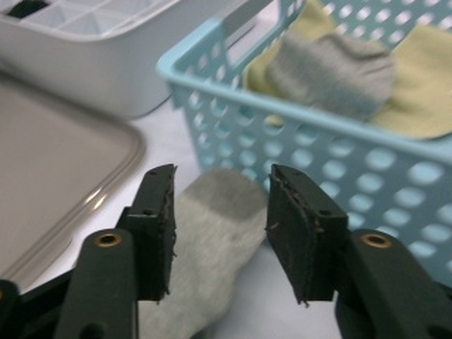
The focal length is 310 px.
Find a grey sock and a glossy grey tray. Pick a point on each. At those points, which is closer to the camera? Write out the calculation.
Grey sock: at (329, 74), depth ≈ 19.5 cm
Glossy grey tray: at (14, 160), depth ≈ 25.7 cm
Depths: 19.5 < 25.7
Answer: grey sock
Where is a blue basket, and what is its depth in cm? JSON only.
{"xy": [411, 187], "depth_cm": 11.7}
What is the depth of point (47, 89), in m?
0.33
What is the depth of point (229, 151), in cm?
17.8
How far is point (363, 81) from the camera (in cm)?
20.0
